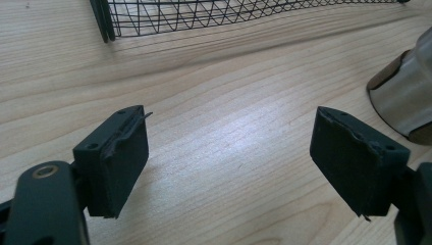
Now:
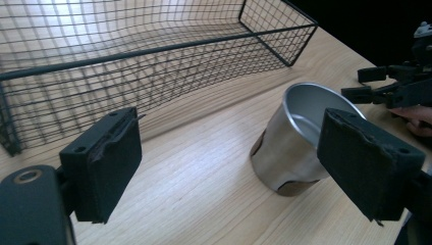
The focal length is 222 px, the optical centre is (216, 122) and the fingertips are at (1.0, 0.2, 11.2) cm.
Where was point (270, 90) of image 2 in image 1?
[382, 25]
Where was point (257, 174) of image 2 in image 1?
[377, 112]
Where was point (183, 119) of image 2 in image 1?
[284, 40]
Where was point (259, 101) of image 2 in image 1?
[370, 35]
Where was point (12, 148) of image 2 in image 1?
[106, 31]
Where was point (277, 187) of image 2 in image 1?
[407, 131]
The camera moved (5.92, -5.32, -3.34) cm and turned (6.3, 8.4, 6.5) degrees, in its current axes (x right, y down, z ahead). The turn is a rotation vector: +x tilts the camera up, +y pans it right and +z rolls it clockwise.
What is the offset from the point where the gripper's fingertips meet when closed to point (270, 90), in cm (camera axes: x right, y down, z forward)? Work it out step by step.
In image 1: (382, 25)
Lens distortion: small
Without the rotation = (382, 25) rotated by (-6.3, -8.4, -6.5) degrees = (322, 46)
Shift in x = 322 - 270 = 52 px
Pixels from centre = 322 - 216 = 106 px
Depth = (focal length * move right - pixels from centre * move ahead) / shift = (222 * 5.92 - 106 * (-3.34)) / 52 = (1314.24 - (-354.04)) / 52 = 1668.28 / 52 = 32.1 cm
Right of the camera = (x - centre x) * depth / focal length = (270 - 216) * 32.1 / 222 = 7.8 cm
Down from the camera = (y - centre y) * depth / focal length = (90 - 122) * 32.1 / 222 = -4.6 cm
From the fingertips = (right, down, depth) - fingertips = (7.8, -4.6, 32.1) - (1.0, 0.2, 11.2) = (6.8, -4.8, 20.9) cm
Between the fingers? no
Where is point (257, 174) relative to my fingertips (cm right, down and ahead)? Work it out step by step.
In image 1: (377, 112)
Lens distortion: small
Without the rotation = (377, 112) rotated by (-6.3, -8.4, -6.5) degrees = (331, 121)
Shift in x = 331 - 257 = 74 px
Pixels from centre = 331 - 216 = 115 px
Depth = (focal length * move right - pixels from centre * move ahead) / shift = (222 * 5.92 - 115 * (-3.34)) / 74 = (1314.24 - (-384.1)) / 74 = 1698.34 / 74 = 23.0 cm
Right of the camera = (x - centre x) * depth / focal length = (257 - 216) * 23.0 / 222 = 4.2 cm
Down from the camera = (y - centre y) * depth / focal length = (174 - 122) * 23.0 / 222 = 5.4 cm
From the fingertips = (right, down, depth) - fingertips = (4.2, 5.4, 23.0) - (1.0, 0.2, 11.2) = (3.2, 5.2, 11.8) cm
Between the fingers? no
